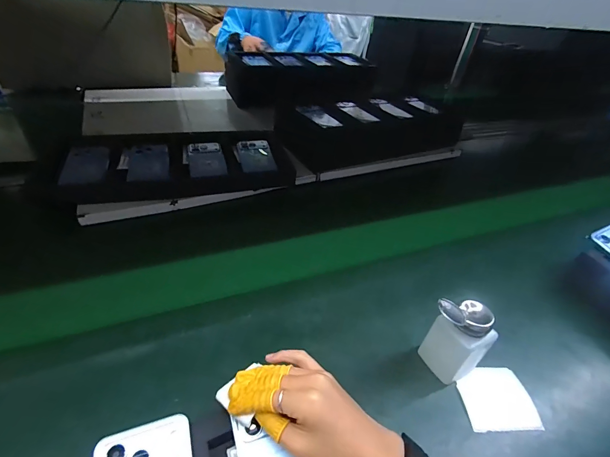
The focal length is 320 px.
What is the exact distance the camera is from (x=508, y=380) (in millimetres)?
399

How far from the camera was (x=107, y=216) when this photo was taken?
0.575m

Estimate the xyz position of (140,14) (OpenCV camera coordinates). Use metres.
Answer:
(-0.531, -0.692, 1.032)

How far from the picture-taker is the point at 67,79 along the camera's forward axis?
3.418 feet

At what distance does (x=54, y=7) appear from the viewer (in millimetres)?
891

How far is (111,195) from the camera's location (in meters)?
0.602

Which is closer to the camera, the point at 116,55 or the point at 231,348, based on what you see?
the point at 231,348

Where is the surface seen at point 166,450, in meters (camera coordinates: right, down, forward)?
(-0.121, 0.194, 0.278)

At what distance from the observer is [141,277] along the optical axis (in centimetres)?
49.4

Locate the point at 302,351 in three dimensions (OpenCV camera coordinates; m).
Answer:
(-0.003, 0.127, 0.327)

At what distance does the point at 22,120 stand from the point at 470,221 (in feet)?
4.430

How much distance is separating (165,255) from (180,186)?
0.154 m

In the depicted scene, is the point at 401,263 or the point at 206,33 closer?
the point at 401,263

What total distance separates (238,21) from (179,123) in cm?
65.2

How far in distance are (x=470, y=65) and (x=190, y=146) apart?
2.090 meters

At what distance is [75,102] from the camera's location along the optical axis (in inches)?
42.50

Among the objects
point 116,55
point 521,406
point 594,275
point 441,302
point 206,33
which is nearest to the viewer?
point 441,302

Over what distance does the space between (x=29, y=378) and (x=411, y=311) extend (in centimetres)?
47.0

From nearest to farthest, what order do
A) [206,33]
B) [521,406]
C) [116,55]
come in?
[521,406]
[116,55]
[206,33]

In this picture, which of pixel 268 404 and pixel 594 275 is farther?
pixel 594 275

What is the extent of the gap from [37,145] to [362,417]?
4.210 feet

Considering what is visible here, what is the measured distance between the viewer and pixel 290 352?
0.326 meters

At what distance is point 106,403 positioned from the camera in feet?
1.075
